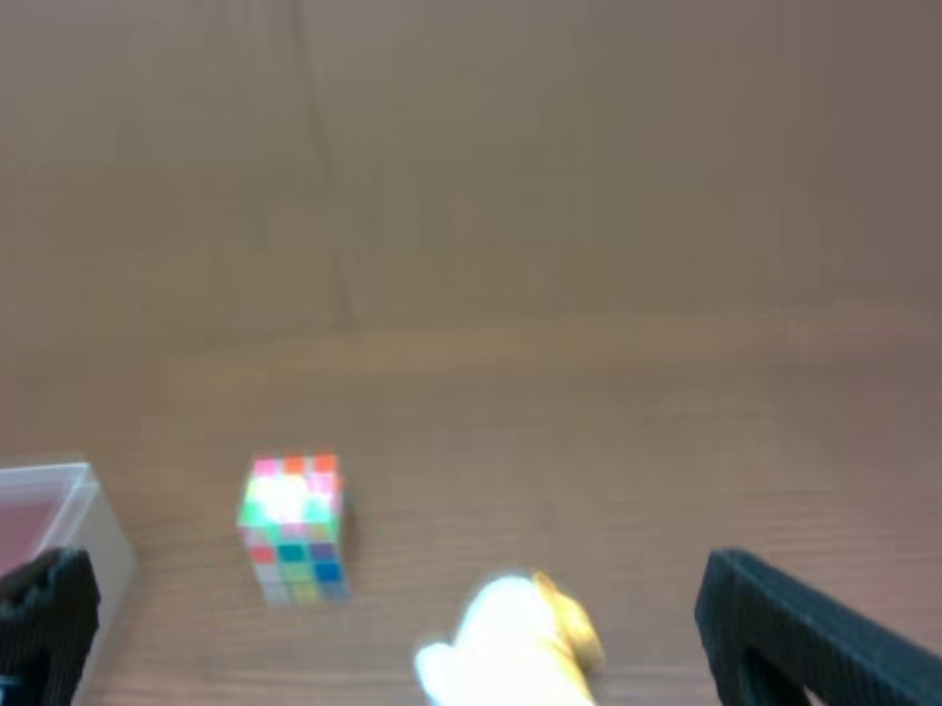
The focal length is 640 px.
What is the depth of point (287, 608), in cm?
38.8
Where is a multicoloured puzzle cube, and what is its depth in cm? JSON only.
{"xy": [295, 497], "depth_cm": 38.9}
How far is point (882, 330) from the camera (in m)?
0.546
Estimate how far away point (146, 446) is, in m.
0.540
